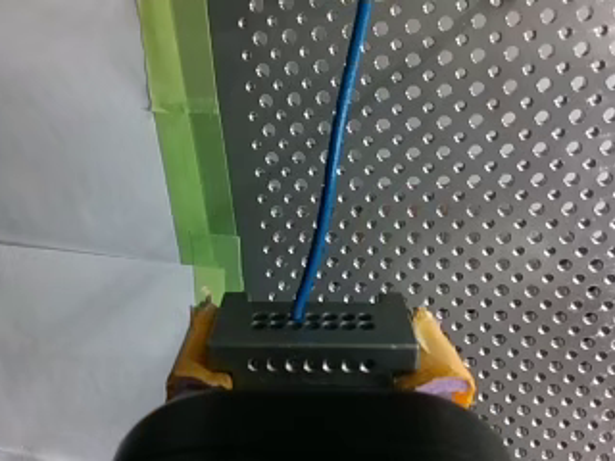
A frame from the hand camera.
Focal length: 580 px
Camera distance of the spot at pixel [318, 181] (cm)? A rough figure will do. Approximately 41 cm
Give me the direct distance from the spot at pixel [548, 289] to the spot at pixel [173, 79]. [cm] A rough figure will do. Approximately 30 cm
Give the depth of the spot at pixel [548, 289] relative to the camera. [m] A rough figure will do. Approximately 0.41 m
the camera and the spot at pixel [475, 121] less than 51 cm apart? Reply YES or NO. YES
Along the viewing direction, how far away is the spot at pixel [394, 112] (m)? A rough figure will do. Approximately 0.39 m
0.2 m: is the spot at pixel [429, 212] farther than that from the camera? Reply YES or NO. YES
